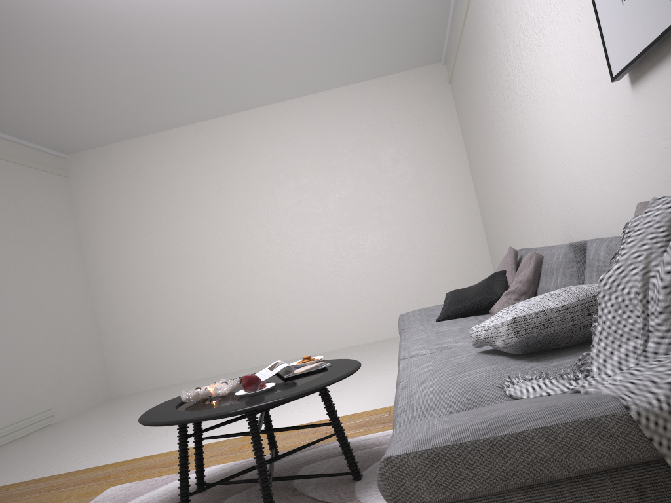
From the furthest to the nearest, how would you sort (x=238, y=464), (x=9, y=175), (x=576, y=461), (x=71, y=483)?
(x=9, y=175)
(x=71, y=483)
(x=238, y=464)
(x=576, y=461)

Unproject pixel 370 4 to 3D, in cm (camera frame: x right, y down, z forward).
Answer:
(11, -225, 529)

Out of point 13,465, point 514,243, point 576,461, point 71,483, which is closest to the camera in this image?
point 576,461

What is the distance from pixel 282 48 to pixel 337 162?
1837mm

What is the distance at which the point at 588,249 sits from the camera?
7.67 feet

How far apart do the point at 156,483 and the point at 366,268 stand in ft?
15.0

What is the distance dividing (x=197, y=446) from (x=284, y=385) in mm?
570

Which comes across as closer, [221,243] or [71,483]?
[71,483]

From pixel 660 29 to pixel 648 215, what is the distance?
0.85m

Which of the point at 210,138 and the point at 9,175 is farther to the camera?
the point at 210,138

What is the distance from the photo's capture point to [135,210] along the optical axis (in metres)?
7.50

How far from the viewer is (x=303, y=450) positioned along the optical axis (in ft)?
9.56

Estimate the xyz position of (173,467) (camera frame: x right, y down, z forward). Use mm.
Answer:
(-1024, 1190, 3209)

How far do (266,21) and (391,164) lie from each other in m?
2.60

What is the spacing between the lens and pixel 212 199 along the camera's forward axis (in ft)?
24.4

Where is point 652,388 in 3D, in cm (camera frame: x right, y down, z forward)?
(50, 23, 98)

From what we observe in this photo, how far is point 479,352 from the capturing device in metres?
2.03

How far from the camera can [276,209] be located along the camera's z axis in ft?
24.1

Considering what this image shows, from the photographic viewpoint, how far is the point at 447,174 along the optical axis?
7.19m

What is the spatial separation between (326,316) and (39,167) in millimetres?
3893

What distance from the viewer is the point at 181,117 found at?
7146mm

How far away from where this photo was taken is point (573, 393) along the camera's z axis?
117 cm

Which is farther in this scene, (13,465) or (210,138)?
(210,138)
